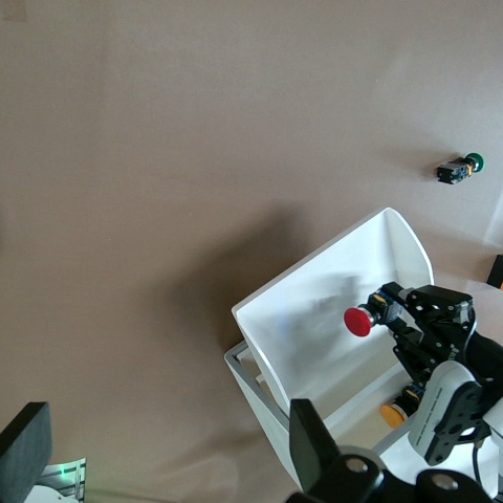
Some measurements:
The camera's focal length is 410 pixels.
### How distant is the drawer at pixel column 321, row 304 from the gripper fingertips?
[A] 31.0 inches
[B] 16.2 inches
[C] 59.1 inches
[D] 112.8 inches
[B] 16.2 inches

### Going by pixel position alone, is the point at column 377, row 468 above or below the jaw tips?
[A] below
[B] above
[A] below

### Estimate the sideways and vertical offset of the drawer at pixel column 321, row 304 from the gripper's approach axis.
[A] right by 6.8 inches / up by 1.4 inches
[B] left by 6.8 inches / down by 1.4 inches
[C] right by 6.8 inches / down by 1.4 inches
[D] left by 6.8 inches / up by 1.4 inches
[C] right by 6.8 inches / down by 1.4 inches

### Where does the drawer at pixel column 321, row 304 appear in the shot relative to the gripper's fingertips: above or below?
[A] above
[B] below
[A] above

